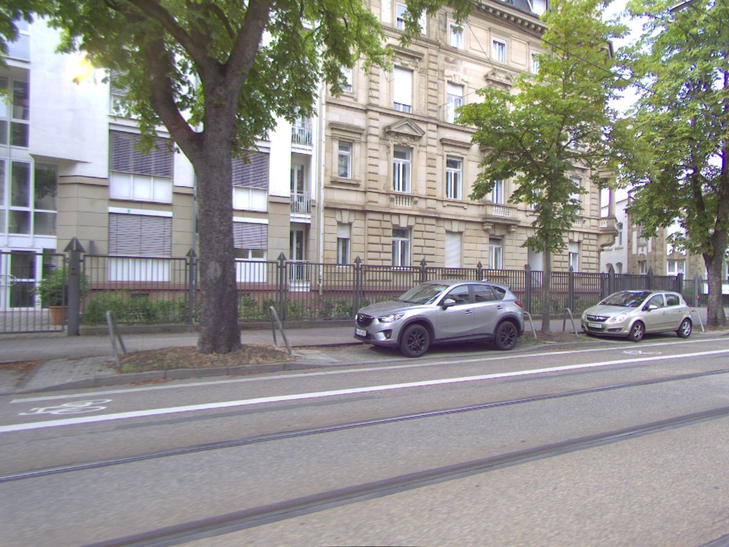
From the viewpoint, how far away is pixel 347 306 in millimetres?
14975

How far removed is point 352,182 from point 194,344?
43.4 feet

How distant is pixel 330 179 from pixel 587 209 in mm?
17608

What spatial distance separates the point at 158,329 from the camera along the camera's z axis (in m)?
12.1

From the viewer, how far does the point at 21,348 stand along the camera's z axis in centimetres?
936

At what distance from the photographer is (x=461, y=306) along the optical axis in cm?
1041

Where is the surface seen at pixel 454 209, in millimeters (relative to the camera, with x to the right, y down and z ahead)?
(4826, -3262, 23825)

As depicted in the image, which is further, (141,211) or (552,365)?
(141,211)

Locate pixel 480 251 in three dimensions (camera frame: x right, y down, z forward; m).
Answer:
(6.36, -1.17, 24.55)

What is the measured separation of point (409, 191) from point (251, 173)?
7.65 m

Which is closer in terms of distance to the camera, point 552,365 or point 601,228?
point 552,365

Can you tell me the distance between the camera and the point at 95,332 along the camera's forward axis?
11.4 m

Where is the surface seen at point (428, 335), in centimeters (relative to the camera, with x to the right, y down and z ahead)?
(144, 135, 1010)

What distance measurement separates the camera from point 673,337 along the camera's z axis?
13.4 metres

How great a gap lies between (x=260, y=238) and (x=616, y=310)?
13.6 meters

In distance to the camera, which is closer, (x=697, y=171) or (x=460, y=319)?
(x=460, y=319)

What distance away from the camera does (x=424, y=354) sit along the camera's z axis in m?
9.93

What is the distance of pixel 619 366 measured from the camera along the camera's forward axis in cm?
815

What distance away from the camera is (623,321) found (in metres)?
13.1

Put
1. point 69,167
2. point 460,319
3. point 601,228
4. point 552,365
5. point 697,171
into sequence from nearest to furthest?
point 552,365 → point 460,319 → point 69,167 → point 697,171 → point 601,228

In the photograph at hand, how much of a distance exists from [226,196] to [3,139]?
41.4 ft

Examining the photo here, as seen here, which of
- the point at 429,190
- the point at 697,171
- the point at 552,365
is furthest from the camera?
the point at 429,190

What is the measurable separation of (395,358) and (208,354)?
375 centimetres
